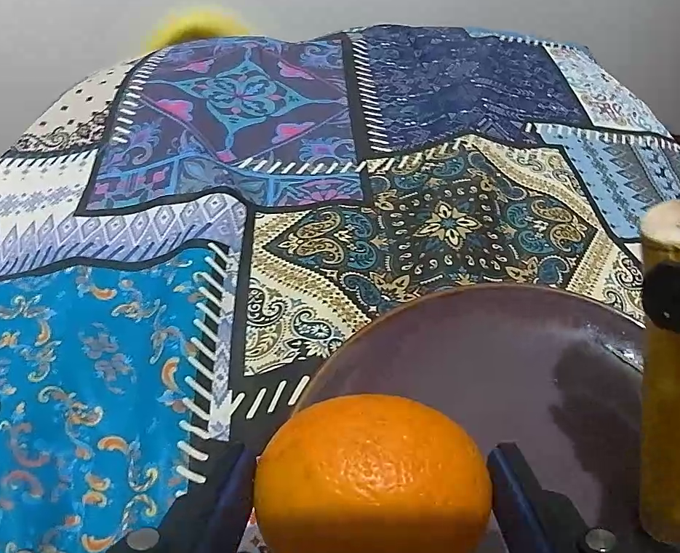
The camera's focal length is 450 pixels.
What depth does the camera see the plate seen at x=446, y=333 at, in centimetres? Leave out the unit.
18.2
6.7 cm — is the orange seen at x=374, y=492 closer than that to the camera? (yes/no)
No
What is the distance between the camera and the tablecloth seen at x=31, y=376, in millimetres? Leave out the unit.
168
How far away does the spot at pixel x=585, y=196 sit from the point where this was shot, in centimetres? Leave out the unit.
28.3
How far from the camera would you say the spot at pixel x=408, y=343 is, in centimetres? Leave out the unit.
17.9
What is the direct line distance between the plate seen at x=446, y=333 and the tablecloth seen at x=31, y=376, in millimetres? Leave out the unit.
190
